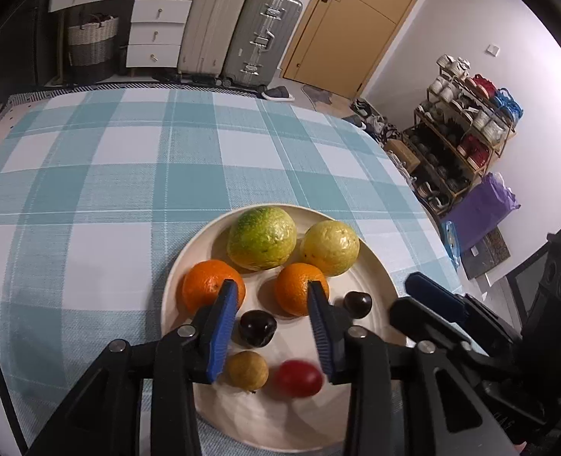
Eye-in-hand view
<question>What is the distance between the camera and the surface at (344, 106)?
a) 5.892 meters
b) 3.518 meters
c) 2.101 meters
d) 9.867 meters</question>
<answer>c</answer>
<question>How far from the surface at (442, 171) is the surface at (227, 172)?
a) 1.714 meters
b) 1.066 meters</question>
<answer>a</answer>
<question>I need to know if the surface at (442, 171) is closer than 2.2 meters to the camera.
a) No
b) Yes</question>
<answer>b</answer>
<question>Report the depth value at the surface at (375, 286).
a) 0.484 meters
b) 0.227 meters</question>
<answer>b</answer>
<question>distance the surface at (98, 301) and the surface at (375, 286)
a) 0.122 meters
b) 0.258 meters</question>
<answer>b</answer>
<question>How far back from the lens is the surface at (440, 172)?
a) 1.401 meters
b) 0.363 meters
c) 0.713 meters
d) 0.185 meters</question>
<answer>a</answer>
